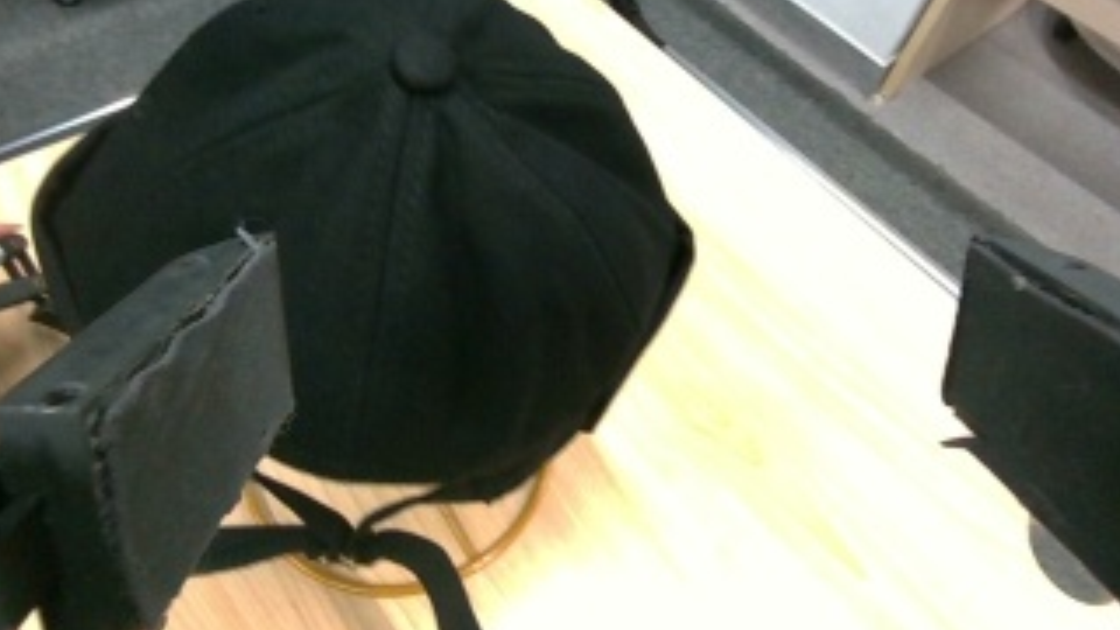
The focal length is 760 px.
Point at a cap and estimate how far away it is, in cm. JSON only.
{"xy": [369, 120], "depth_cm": 18.2}
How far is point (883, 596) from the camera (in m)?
0.37
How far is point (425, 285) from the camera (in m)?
0.18
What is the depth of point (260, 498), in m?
0.36
